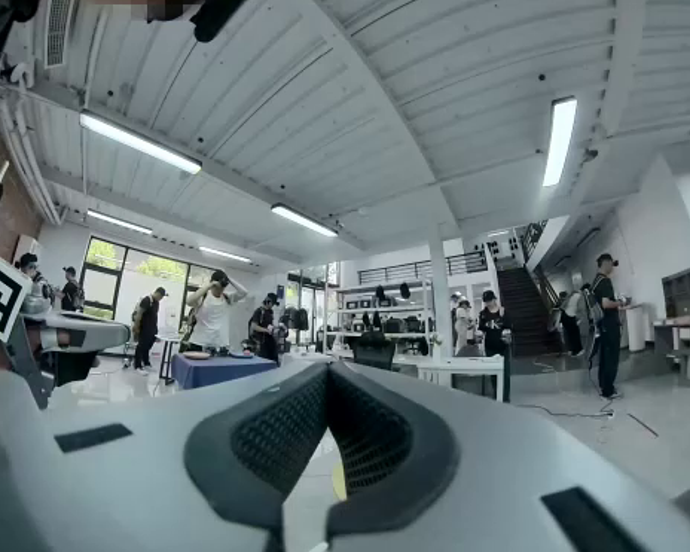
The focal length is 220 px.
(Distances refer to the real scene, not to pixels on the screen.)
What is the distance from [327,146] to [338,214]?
60.91 inches

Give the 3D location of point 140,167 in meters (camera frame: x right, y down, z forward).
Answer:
(-2.693, -1.376, 2.074)

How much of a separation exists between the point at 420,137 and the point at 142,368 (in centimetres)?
566.4

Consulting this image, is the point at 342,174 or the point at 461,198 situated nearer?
the point at 342,174

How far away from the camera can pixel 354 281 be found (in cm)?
629.1

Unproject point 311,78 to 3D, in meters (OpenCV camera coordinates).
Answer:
(-0.241, -1.534, 1.350)

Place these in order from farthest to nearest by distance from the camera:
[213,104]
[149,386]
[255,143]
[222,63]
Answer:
[149,386] > [255,143] > [213,104] > [222,63]

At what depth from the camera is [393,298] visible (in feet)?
12.813

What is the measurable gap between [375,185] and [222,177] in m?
1.957

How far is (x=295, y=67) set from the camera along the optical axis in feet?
4.093

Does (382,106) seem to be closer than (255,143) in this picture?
Yes

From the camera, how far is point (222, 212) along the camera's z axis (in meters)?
3.382

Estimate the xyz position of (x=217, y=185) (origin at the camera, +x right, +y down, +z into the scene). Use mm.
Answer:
(-1748, -1228, 2651)

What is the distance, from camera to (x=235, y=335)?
5.657 metres

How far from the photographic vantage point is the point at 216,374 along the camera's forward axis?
1.642m

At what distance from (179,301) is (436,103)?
22.188 ft

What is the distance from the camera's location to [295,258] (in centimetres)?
548.4

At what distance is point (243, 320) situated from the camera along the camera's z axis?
586.4 centimetres

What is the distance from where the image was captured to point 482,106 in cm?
153.0

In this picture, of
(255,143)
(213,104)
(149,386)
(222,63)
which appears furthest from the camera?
(149,386)

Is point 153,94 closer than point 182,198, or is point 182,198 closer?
point 153,94

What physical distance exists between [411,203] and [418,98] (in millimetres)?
1798

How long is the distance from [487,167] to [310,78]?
2.236m
